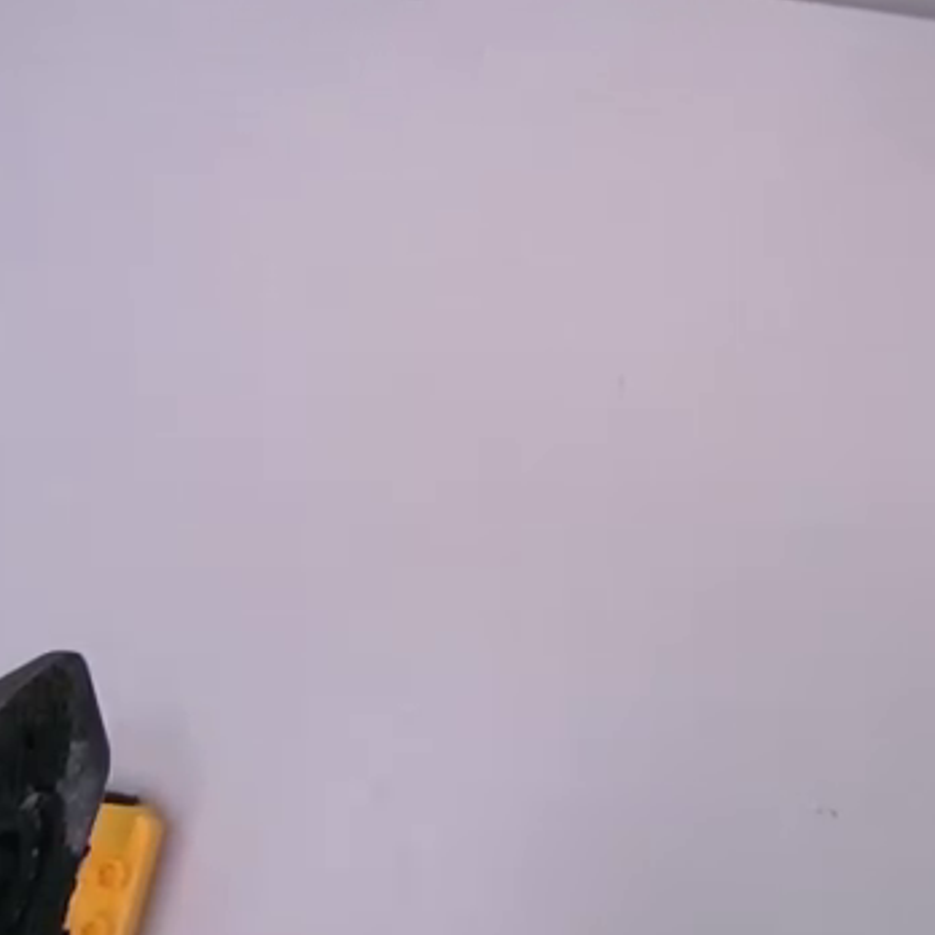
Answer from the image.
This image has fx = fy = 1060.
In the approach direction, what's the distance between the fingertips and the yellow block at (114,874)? 14.4 centimetres in the pointing direction.
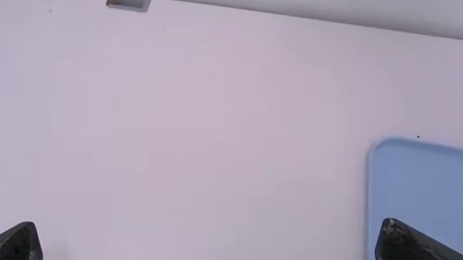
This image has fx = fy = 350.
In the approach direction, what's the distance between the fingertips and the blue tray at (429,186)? 23.8 centimetres in the pointing direction.
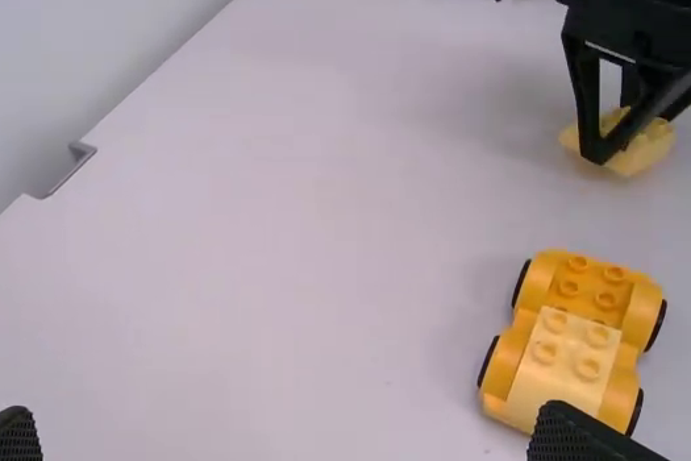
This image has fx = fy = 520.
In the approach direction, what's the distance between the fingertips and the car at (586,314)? 13.0 centimetres in the pointing direction.
